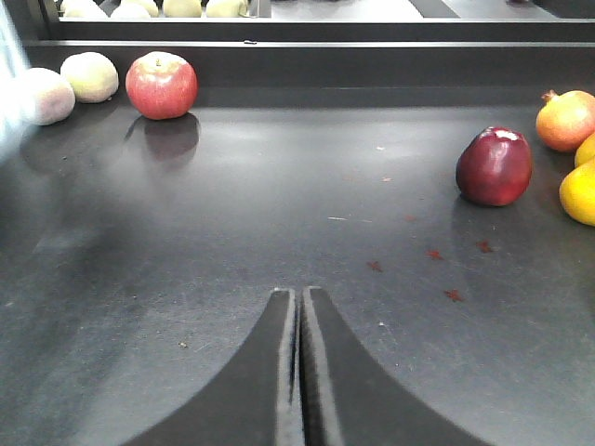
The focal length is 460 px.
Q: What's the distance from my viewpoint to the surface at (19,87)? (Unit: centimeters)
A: About 63.3 cm from the camera.
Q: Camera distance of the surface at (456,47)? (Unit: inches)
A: 30.7 in, roughly.
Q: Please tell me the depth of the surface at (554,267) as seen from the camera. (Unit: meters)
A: Around 0.460 m.
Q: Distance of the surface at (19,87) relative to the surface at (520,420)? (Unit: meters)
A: Roughly 0.691 m in a straight line.
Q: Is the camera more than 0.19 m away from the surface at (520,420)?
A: Yes
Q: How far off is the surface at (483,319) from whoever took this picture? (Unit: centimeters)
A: It's 40.6 cm away.
